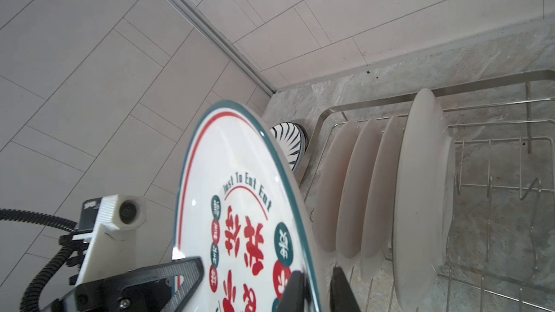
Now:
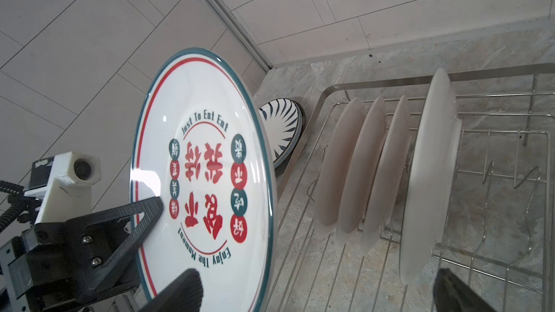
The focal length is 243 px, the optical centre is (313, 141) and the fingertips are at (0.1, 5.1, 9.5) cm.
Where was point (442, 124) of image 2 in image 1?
[427, 147]
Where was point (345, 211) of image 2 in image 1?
[345, 235]
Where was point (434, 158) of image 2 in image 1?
[420, 182]
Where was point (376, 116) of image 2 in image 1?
[368, 137]
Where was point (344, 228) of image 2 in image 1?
[345, 254]
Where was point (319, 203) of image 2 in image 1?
[319, 227]
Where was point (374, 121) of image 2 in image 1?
[366, 142]
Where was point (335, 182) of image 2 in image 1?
[331, 209]
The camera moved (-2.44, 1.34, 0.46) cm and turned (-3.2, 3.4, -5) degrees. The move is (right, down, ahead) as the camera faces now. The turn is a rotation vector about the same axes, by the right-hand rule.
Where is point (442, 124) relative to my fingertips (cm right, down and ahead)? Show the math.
Same point in image 1: (427, 147)
Lens distortion: small
Without the rotation = (427, 147) rotated by (3.2, -3.4, 5) degrees = (409, 142)
Disparity in x = 409 - 442 = -33 px
Pixels from centre = 409 - 313 = 96 px
Depth = (focal length * move right - pixels from centre * move ahead) / disparity = (243 * (-2.44) - 96 * 0.46) / (-33) = (-592.92 - 44.16) / (-33) = -637.08 / (-33) = 19.3 cm
Right of the camera = (x - centre x) * depth / focal length = (442 - 313) * 19.3 / 243 = 10.2 cm
Down from the camera = (y - centre y) * depth / focal length = (124 - 141) * 19.3 / 243 = -1.4 cm
From the fingertips = (right, down, depth) - fingertips = (10.2, -1.4, 19.3) - (0.1, 5.1, 9.5) = (10.1, -6.5, 9.8) cm
Between the fingers? no
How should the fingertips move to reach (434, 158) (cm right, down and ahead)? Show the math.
Same point in image 1: (420, 182)
Lens distortion: small
Without the rotation = (420, 182) rotated by (3.2, -3.4, 5) degrees = (399, 176)
Disparity in x = 399 - 434 = -35 px
Pixels from centre = 399 - 313 = 86 px
Depth = (focal length * move right - pixels from centre * move ahead) / disparity = (243 * (-2.44) - 86 * 0.46) / (-35) = (-592.92 - 39.56) / (-35) = -632.48 / (-35) = 18.1 cm
Right of the camera = (x - centre x) * depth / focal length = (434 - 313) * 18.1 / 243 = 9.0 cm
Down from the camera = (y - centre y) * depth / focal length = (158 - 141) * 18.1 / 243 = 1.3 cm
From the fingertips = (right, down, depth) - fingertips = (9.0, 1.3, 18.1) - (0.1, 5.1, 9.5) = (8.9, -3.8, 8.6) cm
Between the fingers? no
